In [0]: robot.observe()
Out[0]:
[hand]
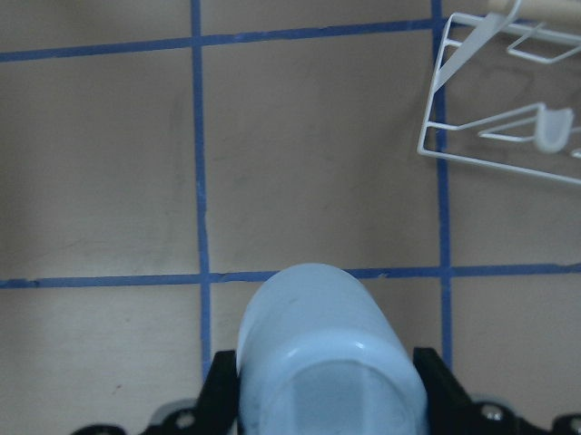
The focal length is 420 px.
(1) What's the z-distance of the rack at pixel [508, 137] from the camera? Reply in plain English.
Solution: 400 millimetres from the camera.
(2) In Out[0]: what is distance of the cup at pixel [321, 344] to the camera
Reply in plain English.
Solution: Looks like 135 millimetres.
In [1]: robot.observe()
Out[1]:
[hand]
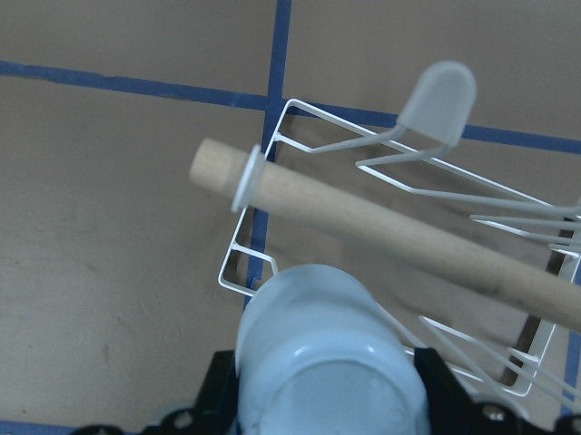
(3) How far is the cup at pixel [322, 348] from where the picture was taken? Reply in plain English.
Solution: The depth is 132 millimetres.
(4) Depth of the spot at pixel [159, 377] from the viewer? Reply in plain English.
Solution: Maybe 284 millimetres.
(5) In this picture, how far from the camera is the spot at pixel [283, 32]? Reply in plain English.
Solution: Estimated at 283 millimetres.
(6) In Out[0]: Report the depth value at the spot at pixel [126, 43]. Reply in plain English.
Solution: 428 millimetres.
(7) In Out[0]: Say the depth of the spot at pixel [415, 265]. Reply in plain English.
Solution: The depth is 410 millimetres.
